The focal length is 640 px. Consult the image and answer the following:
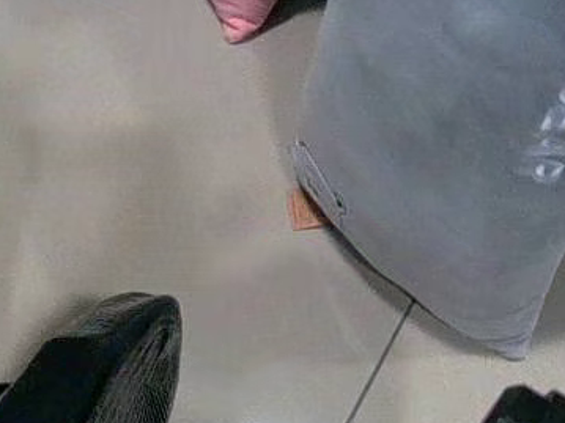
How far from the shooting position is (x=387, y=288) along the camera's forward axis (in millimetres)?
557

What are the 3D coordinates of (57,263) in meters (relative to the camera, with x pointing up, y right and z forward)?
(-0.047, -0.199, 0.591)

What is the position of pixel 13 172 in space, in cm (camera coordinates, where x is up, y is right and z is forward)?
(3.6, -25.3, 64.0)

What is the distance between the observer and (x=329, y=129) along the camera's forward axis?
42.9 centimetres

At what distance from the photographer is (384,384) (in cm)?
51.8

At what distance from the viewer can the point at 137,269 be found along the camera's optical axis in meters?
0.582

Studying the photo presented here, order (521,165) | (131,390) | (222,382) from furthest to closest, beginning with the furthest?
(222,382) > (521,165) > (131,390)

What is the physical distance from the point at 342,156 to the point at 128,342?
0.359 m

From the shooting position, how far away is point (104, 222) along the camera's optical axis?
606mm

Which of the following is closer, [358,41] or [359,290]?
[358,41]

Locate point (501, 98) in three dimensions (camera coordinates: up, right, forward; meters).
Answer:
(0.052, 0.100, 0.291)

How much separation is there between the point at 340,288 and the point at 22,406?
503 millimetres

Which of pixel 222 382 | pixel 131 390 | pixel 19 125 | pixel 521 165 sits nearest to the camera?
pixel 131 390

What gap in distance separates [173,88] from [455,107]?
0.414 metres

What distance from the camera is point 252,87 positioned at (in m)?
0.662

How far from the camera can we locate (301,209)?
0.596 meters

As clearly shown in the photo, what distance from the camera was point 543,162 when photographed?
309 mm

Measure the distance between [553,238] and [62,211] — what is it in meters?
0.440

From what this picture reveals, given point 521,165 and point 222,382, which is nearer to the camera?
point 521,165

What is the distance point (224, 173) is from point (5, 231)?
203mm

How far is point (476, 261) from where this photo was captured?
393 mm

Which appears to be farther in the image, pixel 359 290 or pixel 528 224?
pixel 359 290

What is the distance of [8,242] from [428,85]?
17.30 inches
